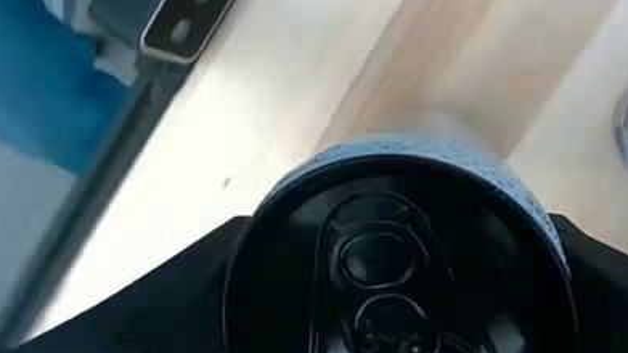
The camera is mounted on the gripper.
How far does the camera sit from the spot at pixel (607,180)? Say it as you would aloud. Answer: Twenty-one centimetres.
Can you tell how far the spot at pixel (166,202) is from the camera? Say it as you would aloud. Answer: Twenty-five centimetres.
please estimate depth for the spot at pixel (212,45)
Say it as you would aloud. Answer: Twenty-four centimetres.
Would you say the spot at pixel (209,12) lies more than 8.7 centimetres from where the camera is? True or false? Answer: True.
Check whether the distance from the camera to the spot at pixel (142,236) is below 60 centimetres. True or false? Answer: True.
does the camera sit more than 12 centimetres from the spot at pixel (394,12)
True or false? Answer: True.
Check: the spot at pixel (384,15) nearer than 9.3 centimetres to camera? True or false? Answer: False.
